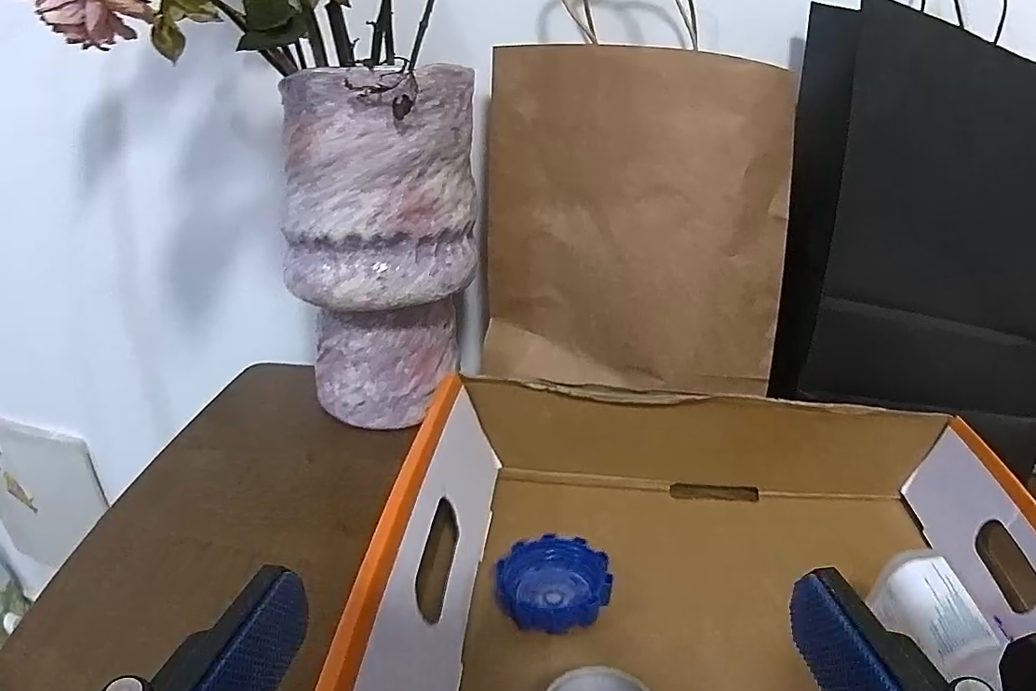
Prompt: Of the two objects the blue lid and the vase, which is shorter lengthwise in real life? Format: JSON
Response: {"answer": "blue lid"}

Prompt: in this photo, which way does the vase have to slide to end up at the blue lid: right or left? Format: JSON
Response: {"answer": "right"}

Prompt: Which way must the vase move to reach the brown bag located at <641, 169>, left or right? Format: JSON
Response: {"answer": "right"}

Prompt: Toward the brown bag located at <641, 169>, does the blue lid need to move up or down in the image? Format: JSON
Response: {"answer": "up"}

